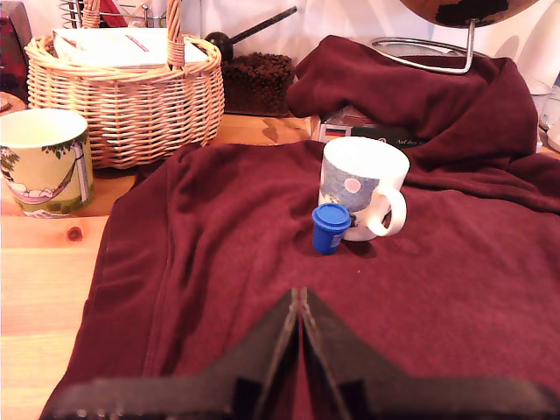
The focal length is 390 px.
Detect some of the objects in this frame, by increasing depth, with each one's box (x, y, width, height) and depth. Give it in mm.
- yellow patterned cup: [0, 108, 93, 110], 346 mm
- dark red cloth: [57, 58, 503, 336], 348 mm
- white mug: [318, 136, 92, 106], 354 mm
- small blue container: [312, 203, 39, 52], 357 mm
- wicker basket: [25, 0, 199, 169], 408 mm
- white box: [53, 28, 154, 40], 430 mm
- black coffee scoop: [205, 6, 93, 56], 586 mm
- coffee bean container: [221, 52, 73, 64], 612 mm

